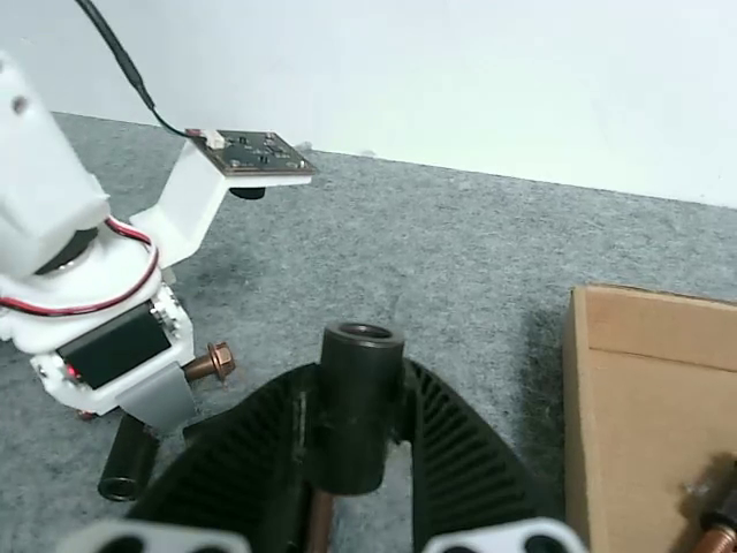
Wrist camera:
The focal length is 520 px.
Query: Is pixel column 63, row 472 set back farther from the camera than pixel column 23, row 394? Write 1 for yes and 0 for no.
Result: 0
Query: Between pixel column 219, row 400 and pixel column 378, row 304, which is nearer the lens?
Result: pixel column 219, row 400
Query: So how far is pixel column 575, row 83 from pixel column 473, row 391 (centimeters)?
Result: 25.3 centimeters
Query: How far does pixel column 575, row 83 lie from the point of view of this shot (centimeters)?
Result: 38.1 centimeters
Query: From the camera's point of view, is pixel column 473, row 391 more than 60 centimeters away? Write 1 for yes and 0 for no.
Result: 0
